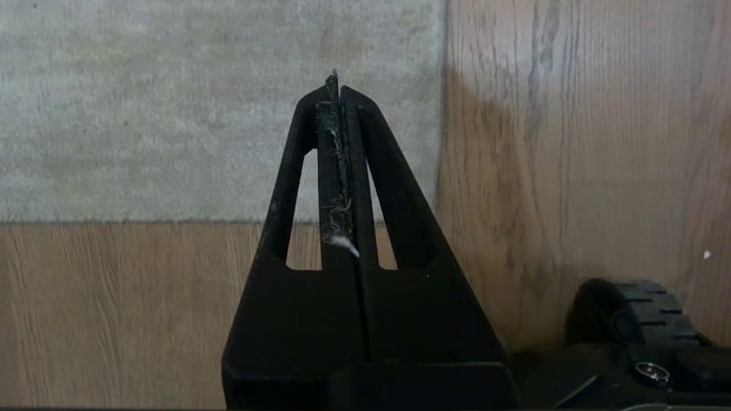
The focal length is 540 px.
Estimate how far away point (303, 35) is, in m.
0.56
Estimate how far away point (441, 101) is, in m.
0.57
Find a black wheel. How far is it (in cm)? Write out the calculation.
Position in the image: (624, 314)
Endpoints: (570, 311), (682, 313)
Size in the image = √((682 − 570)² + (313 − 311)²) = 112 px
True size ≈ 10.7 cm
Depth = focal length × true size ÷ size in the image = 540 × 10.7 ÷ 112 = 51.6 cm
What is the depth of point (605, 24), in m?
0.56
